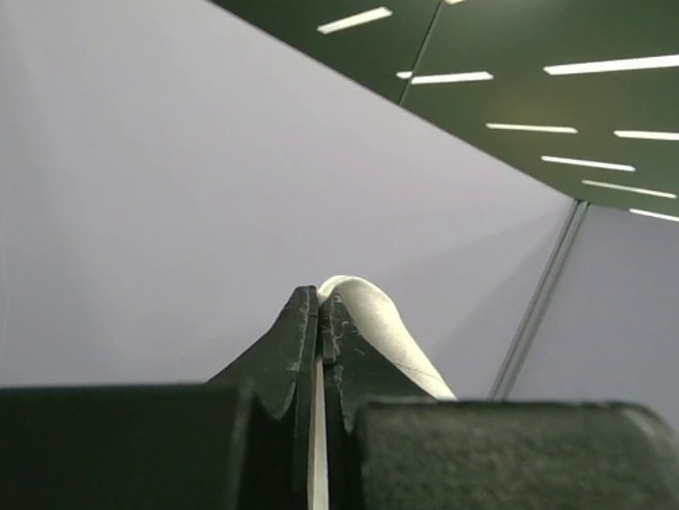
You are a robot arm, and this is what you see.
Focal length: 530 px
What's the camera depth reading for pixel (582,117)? About 81.9in
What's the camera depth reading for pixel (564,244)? About 46.6in
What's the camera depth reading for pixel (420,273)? About 41.5in
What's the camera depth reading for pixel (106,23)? About 28.6in
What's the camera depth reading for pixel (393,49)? About 86.7in
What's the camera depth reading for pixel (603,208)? About 45.7in
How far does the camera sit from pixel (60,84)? About 28.4in
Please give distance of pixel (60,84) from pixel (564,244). About 40.5in
